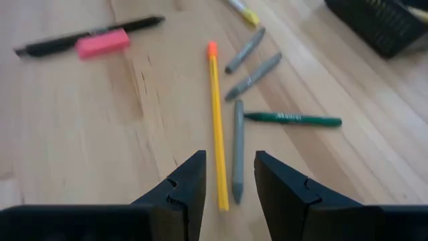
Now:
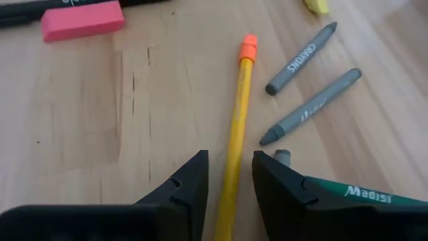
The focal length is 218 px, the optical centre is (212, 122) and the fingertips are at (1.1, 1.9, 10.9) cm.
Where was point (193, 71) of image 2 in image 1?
[179, 66]
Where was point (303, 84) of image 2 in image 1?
[248, 65]
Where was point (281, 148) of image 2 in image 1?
[237, 99]
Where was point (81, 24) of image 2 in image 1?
[103, 45]
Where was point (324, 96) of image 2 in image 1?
[260, 70]
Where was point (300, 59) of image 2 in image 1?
[244, 51]
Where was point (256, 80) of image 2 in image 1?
[219, 66]
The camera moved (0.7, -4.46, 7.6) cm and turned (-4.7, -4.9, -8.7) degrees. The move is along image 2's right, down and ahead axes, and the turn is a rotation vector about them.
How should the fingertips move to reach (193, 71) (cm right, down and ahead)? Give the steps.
In image 1: (179, 66)
Lens distortion: small
With the camera's turn undone = (179, 66) rotated by (4.7, 4.9, 8.7) degrees = (208, 44)
Shift in y = 44 - 71 = -27 px
Pixels from centre = 44 - 122 = -78 px
Depth = (focal length · move down - pixels from centre · move ahead) / shift = (218 · (-4.46) - (-78) · 7.6) / (-27) = (-972.28 - (-592.8)) / (-27) = -379.48 / (-27) = 14.1 cm
Right of the camera = (x - centre x) · depth / focal length = (193 - 212) · 14.1 / 218 = -1.2 cm
Down from the camera = (y - centre y) · depth / focal length = (71 - 122) · 14.1 / 218 = -3.3 cm
From the fingertips = (right, down, depth) - fingertips = (-1.2, -3.3, 14.1) - (1.1, 1.9, 10.9) = (-2.3, -5.2, 3.2) cm
Between the fingers? no
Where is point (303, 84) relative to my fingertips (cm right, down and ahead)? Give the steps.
In image 1: (248, 65)
Lens distortion: small
With the camera's turn undone = (248, 65) rotated by (4.7, 4.9, 8.7) degrees = (279, 52)
Shift in y = 52 - 84 = -32 px
Pixels from centre = 52 - 122 = -70 px
Depth = (focal length · move down - pixels from centre · move ahead) / shift = (218 · (-4.46) - (-70) · 7.6) / (-32) = (-972.28 - (-532)) / (-32) = -440.28 / (-32) = 13.8 cm
Right of the camera = (x - centre x) · depth / focal length = (303 - 212) · 13.8 / 218 = 5.8 cm
Down from the camera = (y - centre y) · depth / focal length = (84 - 122) · 13.8 / 218 = -2.4 cm
From the fingertips = (right, down, depth) - fingertips = (5.8, -2.4, 13.8) - (1.1, 1.9, 10.9) = (4.7, -4.3, 2.9) cm
Between the fingers? no
